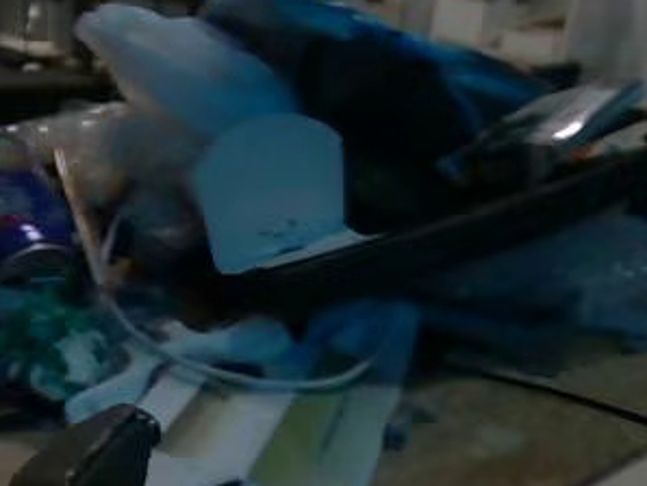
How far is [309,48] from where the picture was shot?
49.7cm

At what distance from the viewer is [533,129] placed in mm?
480

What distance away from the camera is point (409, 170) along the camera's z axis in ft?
1.729

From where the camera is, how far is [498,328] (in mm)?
468

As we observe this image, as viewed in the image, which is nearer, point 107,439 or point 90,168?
point 107,439

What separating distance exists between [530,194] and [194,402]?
194 millimetres

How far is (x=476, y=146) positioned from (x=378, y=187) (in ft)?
0.213

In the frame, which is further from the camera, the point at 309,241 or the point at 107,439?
the point at 309,241

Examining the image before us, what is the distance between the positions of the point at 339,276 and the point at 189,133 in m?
0.129

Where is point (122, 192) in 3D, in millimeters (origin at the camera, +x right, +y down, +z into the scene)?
(-114, -28, 511)

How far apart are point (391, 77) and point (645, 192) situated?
0.158 metres

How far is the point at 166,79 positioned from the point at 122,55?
28 mm

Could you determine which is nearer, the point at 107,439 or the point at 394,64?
the point at 107,439

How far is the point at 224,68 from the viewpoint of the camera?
1.603 ft

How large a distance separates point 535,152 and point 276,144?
136 millimetres

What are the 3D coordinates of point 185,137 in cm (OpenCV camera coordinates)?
(-7.3, -5.6, 48.3)

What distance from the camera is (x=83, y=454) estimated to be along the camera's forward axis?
9.0cm

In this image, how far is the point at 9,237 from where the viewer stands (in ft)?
1.440

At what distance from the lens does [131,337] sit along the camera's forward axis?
404mm

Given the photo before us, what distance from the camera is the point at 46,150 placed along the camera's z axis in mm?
518

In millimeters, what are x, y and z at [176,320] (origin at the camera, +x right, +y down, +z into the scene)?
(-70, 37, 425)
